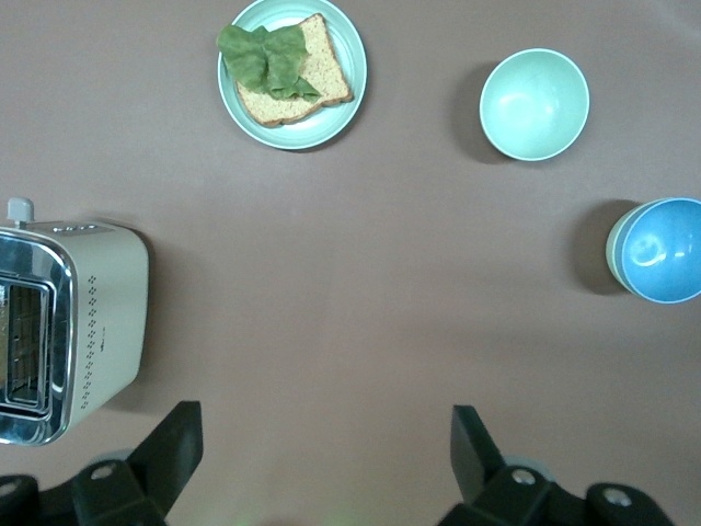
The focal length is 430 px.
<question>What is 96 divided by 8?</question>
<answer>It is 12</answer>
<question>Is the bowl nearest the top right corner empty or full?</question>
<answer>The bowl is empty.</answer>
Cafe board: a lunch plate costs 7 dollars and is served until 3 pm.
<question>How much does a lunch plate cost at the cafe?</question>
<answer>A lunch plate costs 7 dollars.</answer>
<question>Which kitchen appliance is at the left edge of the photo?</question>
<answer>It is a toaster.</answer>
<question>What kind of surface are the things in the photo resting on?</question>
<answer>They are resting on a plain, smooth greyish-beige surface.</answer>
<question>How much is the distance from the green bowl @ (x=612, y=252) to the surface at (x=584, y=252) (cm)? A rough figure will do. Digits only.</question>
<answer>5</answer>
